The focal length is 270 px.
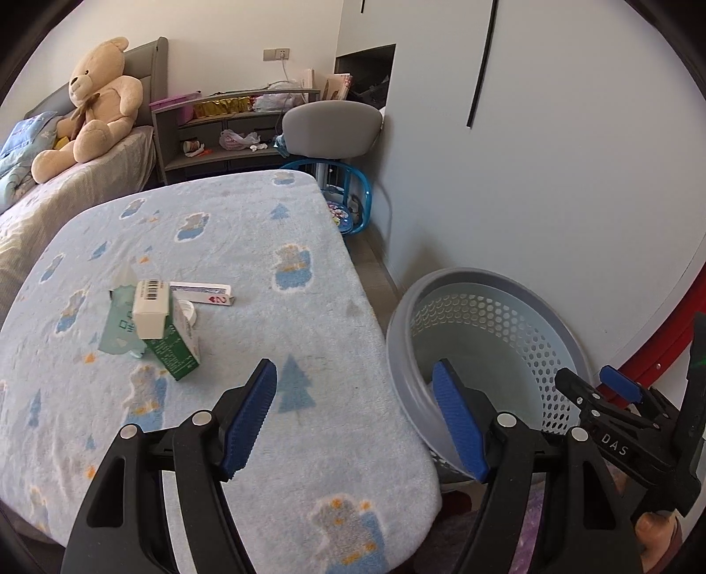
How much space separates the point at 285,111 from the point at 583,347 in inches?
65.83

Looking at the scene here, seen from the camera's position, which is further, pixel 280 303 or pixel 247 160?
pixel 247 160

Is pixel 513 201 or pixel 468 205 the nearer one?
pixel 513 201

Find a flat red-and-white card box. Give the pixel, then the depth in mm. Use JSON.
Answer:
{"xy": [205, 294], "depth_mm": 267}

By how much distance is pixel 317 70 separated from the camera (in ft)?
4.344

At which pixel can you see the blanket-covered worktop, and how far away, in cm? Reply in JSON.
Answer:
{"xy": [247, 247], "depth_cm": 34.6}

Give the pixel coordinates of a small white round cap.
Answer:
[188,309]

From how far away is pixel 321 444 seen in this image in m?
0.190

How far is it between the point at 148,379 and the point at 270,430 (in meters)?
0.133

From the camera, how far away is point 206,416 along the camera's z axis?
0.234 ft

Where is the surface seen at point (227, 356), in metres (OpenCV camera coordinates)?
(-0.119, 0.051, 0.232)

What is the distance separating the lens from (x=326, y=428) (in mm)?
199

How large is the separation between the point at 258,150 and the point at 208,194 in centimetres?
84.8

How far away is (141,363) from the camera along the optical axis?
20.6cm

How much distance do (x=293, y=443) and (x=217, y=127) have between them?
1631mm

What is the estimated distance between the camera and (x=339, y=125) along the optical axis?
78.6cm

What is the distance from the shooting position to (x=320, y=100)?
0.988 metres

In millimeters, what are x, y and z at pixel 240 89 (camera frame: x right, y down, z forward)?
(-745, -1379, 1248)

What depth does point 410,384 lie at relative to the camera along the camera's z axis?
202 mm

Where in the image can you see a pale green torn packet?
(116, 329)

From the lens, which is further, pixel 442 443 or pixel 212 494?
pixel 442 443
